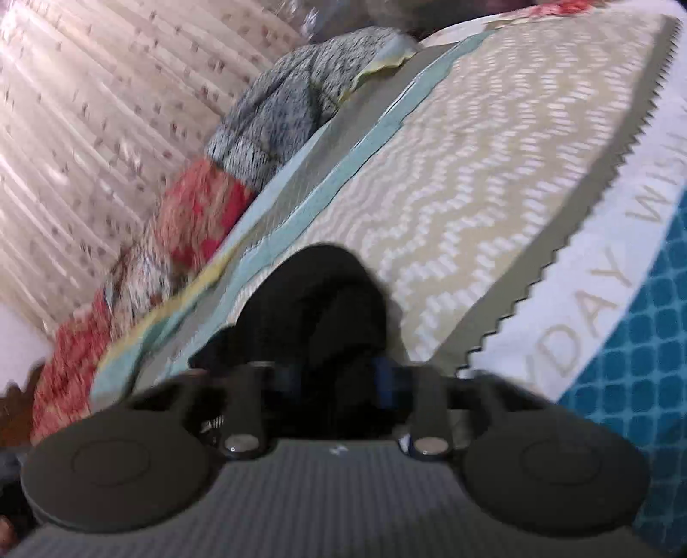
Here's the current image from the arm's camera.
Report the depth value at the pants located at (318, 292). approx. 14.6 centimeters
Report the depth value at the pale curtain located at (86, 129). approx. 95.5 centimeters
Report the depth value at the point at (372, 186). approx. 28.1 centimeters
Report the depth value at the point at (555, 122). approx. 13.8 centimeters
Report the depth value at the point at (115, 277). approx. 88.6 centimeters
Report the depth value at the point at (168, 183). approx. 117.2 centimeters
